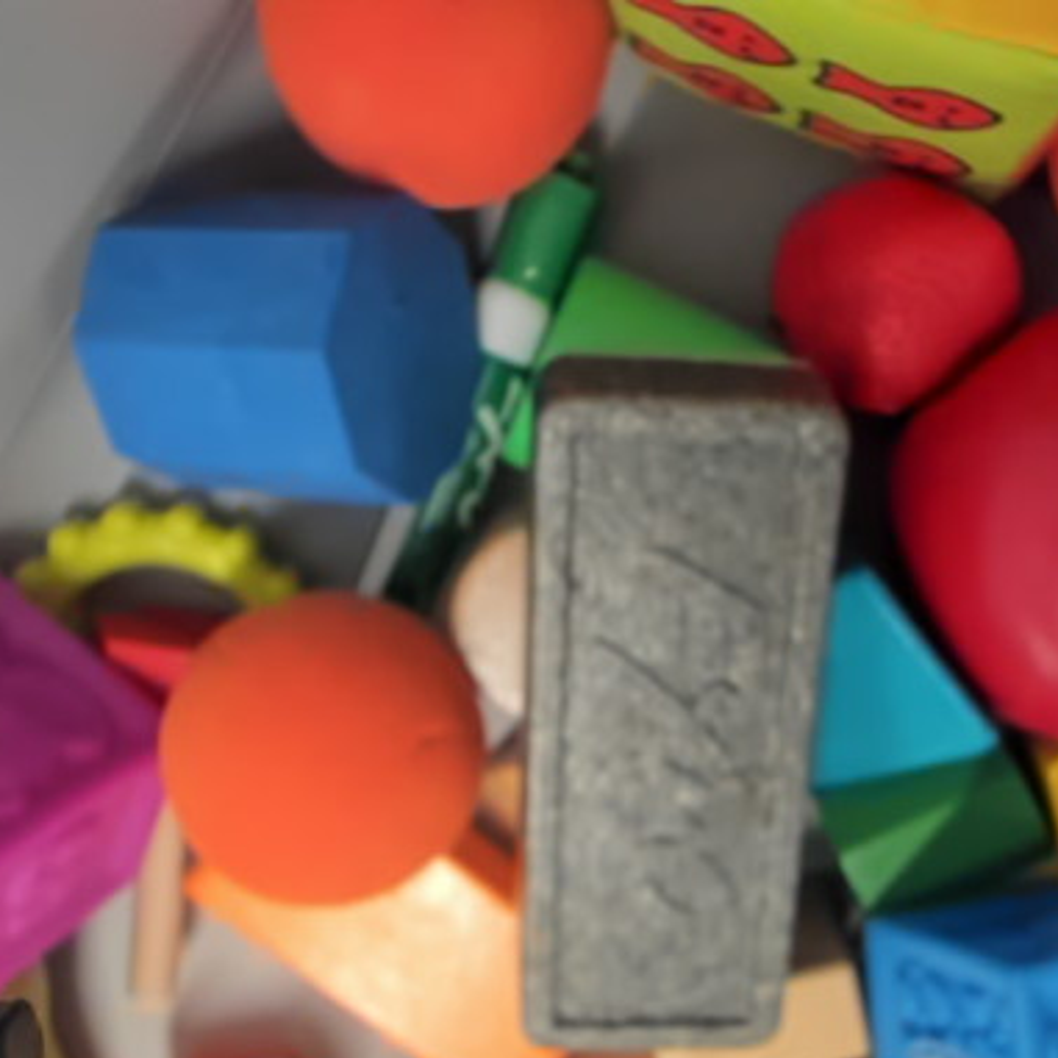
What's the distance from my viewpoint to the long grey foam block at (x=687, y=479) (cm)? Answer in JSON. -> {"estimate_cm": 22.7}
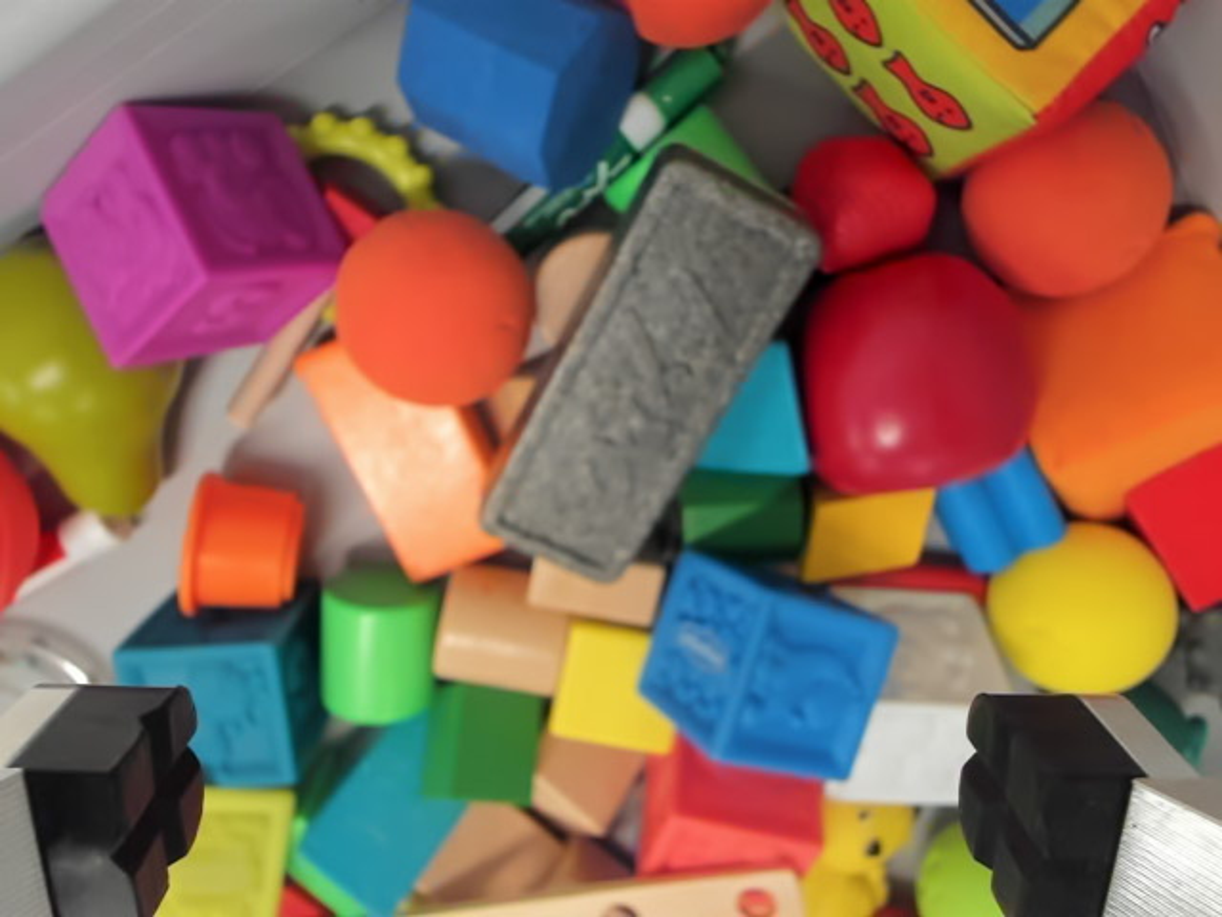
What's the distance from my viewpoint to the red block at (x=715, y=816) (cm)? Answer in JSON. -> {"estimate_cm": 32.8}
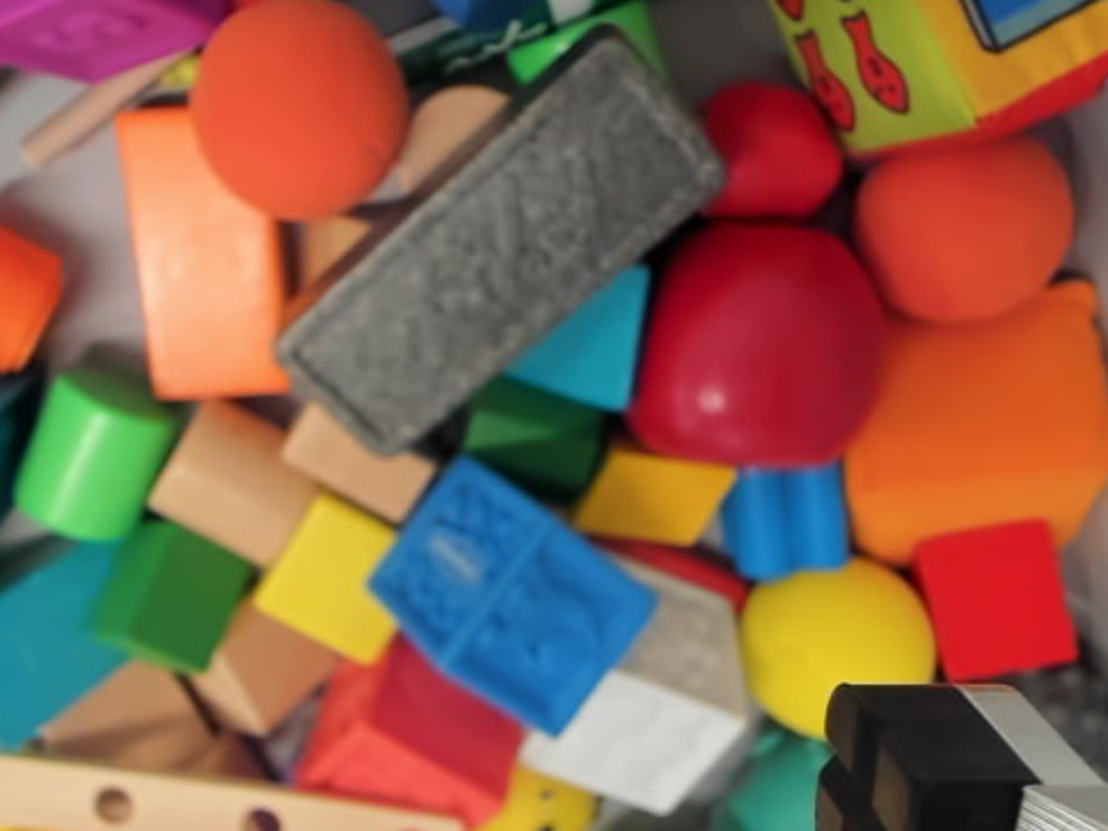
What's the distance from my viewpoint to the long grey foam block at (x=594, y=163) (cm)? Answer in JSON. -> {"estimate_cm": 30.3}
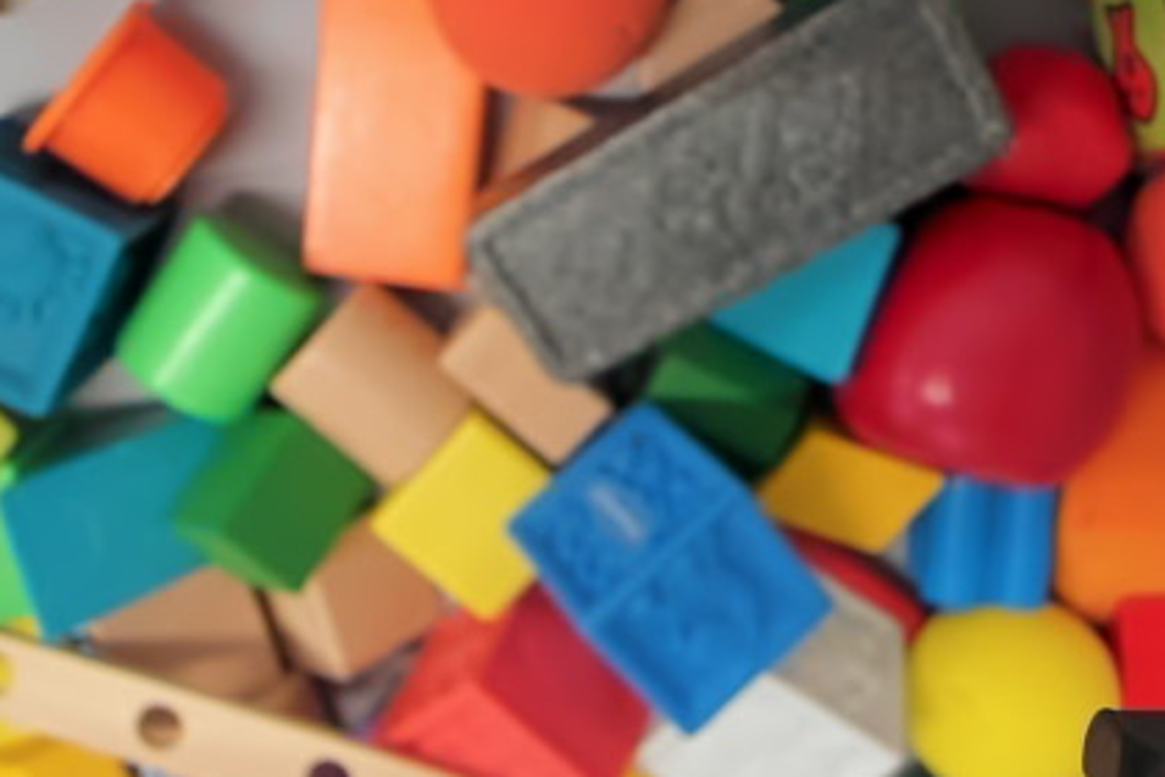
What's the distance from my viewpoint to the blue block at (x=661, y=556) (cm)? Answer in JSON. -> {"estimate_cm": 34.2}
